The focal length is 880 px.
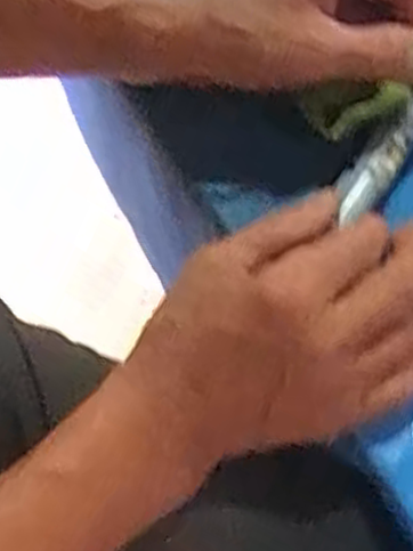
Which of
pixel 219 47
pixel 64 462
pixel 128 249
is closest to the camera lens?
pixel 64 462

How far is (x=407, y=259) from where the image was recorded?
1.272ft

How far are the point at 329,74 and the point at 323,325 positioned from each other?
0.130m

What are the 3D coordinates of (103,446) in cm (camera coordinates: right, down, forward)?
(-4.3, 7.2, 36.2)

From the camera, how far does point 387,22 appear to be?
423mm

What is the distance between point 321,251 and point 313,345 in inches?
1.69

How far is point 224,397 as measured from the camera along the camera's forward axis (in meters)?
0.366

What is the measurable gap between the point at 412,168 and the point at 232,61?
10.3 cm

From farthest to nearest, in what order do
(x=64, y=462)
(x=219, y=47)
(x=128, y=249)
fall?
(x=128, y=249) → (x=219, y=47) → (x=64, y=462)

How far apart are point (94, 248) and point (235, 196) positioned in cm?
73.0

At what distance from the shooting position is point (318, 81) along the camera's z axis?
1.382 feet

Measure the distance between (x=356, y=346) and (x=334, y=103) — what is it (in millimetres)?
125

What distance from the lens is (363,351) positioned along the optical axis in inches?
14.42

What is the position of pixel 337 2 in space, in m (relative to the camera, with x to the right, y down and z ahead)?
(0.060, -0.126, 0.419)

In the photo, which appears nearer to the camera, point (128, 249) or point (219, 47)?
point (219, 47)

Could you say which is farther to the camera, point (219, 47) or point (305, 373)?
point (219, 47)

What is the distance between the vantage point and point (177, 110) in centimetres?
44.4

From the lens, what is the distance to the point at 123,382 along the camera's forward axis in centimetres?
37.9

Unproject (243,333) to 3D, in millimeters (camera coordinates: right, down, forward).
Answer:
(15, 24, 358)

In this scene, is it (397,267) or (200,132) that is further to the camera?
(200,132)

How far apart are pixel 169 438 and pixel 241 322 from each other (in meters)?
0.060

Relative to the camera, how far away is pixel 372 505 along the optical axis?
15.39 inches

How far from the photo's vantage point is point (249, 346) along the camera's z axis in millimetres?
358
